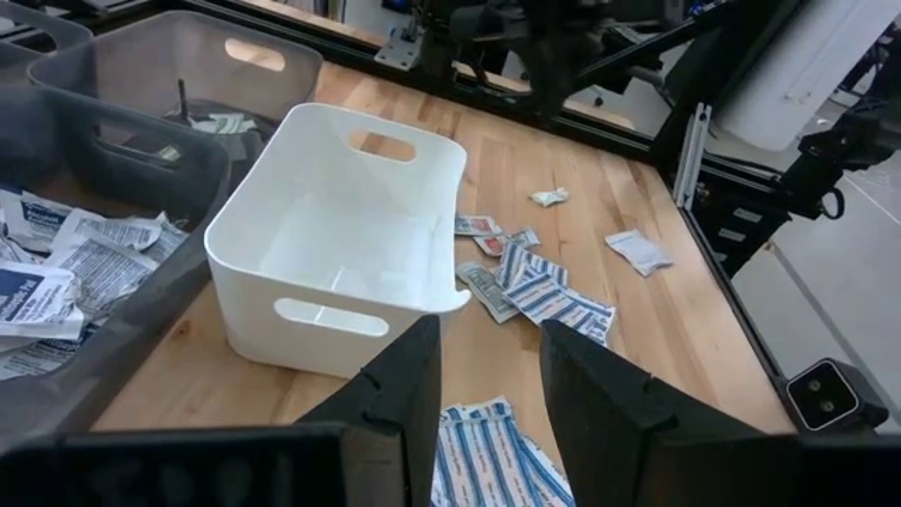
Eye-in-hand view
The small white packet seen at column 629, row 244 sits 42.2 centimeters from the gripper's fingertips.
